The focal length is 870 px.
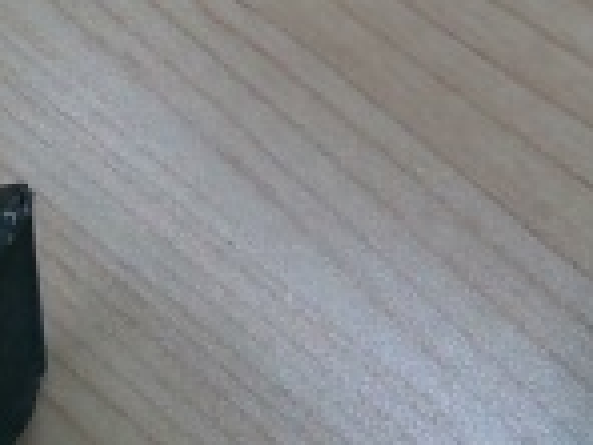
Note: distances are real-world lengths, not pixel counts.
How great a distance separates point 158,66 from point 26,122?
0.065 ft

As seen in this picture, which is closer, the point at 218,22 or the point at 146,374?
the point at 146,374

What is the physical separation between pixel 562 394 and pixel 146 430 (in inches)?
1.90

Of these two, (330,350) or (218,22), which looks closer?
(330,350)

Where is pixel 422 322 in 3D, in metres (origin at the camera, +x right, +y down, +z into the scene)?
(0.015, 0.012, 0.106)

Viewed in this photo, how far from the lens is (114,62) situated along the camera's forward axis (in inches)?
4.85

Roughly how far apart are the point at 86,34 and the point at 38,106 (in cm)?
1.3

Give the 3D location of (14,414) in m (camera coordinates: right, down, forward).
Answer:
(-0.029, 0.020, 0.090)

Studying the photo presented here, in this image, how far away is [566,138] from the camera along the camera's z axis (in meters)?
0.117

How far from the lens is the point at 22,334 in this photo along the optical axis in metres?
0.084

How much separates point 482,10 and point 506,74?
1.2 centimetres

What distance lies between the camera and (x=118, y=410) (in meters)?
0.102

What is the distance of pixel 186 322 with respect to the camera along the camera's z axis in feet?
0.348

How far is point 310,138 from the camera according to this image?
0.117 metres

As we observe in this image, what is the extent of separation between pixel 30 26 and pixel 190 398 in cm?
6.1

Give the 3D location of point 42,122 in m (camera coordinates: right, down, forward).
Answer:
(-0.035, -0.014, 0.119)

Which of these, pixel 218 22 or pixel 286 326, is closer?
pixel 286 326

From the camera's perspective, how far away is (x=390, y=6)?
0.127 m

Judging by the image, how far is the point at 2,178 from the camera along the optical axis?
0.115 metres

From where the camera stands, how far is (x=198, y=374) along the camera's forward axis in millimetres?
103

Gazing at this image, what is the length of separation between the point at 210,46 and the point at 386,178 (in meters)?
0.033
